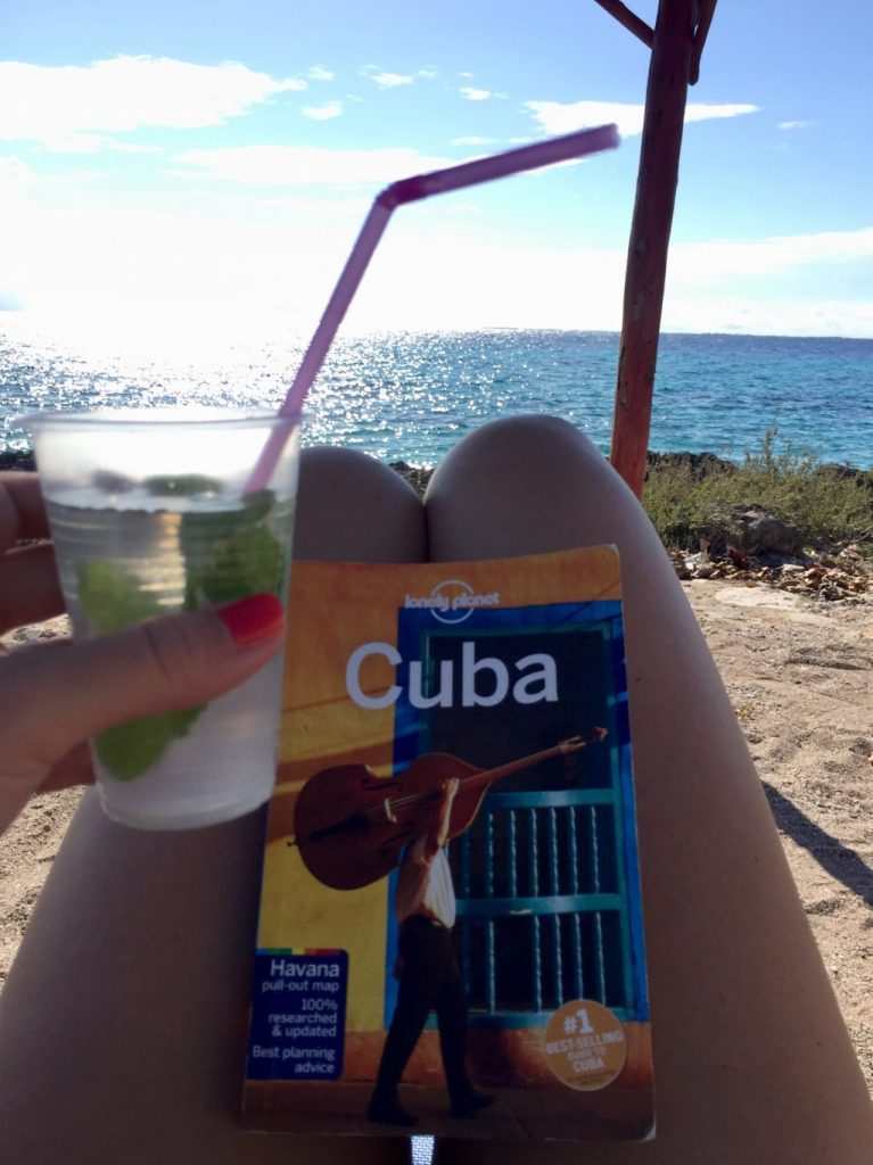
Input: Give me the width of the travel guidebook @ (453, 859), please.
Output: I'd put it at 11.3 cm.
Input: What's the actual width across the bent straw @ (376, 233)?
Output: It measures about 0.4 cm.
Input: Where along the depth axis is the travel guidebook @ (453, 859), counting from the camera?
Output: Somewhere near 40.2 cm.
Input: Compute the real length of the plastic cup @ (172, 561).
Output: About 10.0 cm, I think.
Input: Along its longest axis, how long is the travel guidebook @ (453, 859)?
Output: Approximately 17.5 cm.
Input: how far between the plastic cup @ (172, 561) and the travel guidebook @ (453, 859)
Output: 14.6 cm or so.
